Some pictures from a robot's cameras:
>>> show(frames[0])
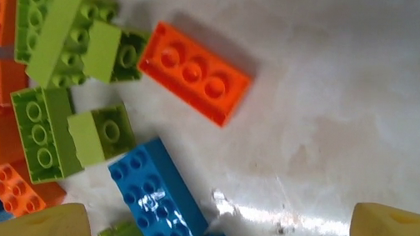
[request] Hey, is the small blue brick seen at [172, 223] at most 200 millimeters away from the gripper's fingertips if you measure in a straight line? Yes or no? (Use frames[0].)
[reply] Yes.
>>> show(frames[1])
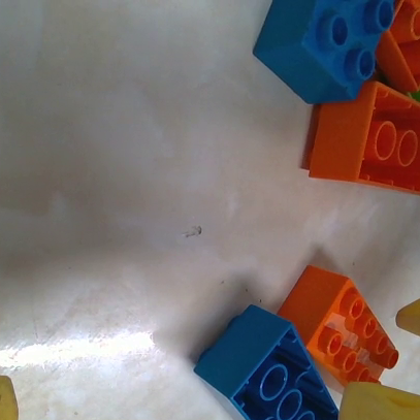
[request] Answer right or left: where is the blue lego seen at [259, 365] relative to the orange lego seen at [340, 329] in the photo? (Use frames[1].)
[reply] Left.
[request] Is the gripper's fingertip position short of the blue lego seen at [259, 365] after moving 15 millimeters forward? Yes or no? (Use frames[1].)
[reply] Yes.
